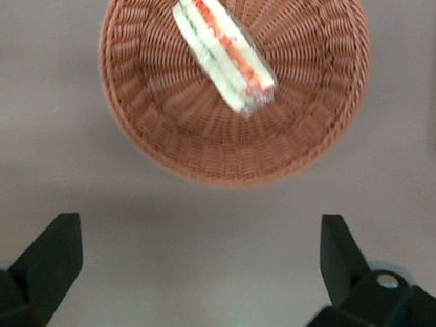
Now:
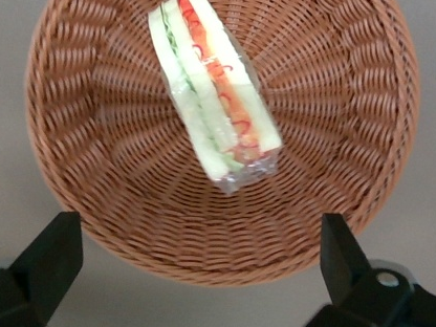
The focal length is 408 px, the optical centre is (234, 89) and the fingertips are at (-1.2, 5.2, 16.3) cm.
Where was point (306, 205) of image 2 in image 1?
[304, 122]
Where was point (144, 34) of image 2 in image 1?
[170, 22]
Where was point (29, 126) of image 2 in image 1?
[108, 99]
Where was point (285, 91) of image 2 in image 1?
[277, 45]
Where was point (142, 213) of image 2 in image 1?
[192, 145]
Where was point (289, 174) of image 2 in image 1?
[290, 102]
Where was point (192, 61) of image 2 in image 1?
[209, 38]
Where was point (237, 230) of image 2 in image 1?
[259, 146]
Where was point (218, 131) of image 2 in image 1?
[234, 81]
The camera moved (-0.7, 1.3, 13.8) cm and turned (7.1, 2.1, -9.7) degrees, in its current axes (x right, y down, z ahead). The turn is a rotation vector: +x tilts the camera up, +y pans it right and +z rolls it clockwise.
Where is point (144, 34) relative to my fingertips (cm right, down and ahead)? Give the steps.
Match in image 1: (170, 22)
Lens distortion: small
With the camera's turn undone = (170, 22) rotated by (-7.1, -2.1, 9.7) degrees = (164, 62)
Disparity in y = 62 - 34 = 28 px
Pixels from centre = 62 - 89 = -27 px
Depth = (focal length * move down - pixels from centre * move ahead) / disparity = (408 * 1.3 - (-27) * 13.8) / 28 = (530.4 - (-372.6)) / 28 = 903 / 28 = 32.2 cm
Right of the camera = (x - centre x) * depth / focal length = (144 - 234) * 32.2 / 408 = -7.1 cm
Down from the camera = (y - centre y) * depth / focal length = (34 - 89) * 32.2 / 408 = -4.3 cm
Offset = (right, down, depth) - fingertips = (-7.1, -4.3, 32.2) - (-1.2, 5.2, 16.3) = (-5.9, -9.5, 15.9) cm
Between the fingers? no
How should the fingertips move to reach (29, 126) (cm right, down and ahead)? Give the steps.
Match in image 1: (108, 99)
Lens distortion: small
With the camera's turn undone = (108, 99) rotated by (-7.1, -2.1, 9.7) degrees = (86, 127)
Disparity in x = 86 - 29 = 57 px
Pixels from centre = 86 - 234 = -148 px
Depth = (focal length * move right - pixels from centre * move ahead) / disparity = (408 * (-0.7) - (-148) * 13.8) / 57 = (-285.6 - (-2042.4)) / 57 = 1756.8 / 57 = 30.8 cm
Right of the camera = (x - centre x) * depth / focal length = (29 - 234) * 30.8 / 408 = -15.5 cm
Down from the camera = (y - centre y) * depth / focal length = (126 - 89) * 30.8 / 408 = 2.8 cm
Offset = (right, down, depth) - fingertips = (-15.5, 2.8, 30.8) - (-1.2, 5.2, 16.3) = (-14.3, -2.4, 14.5) cm
Between the fingers? no
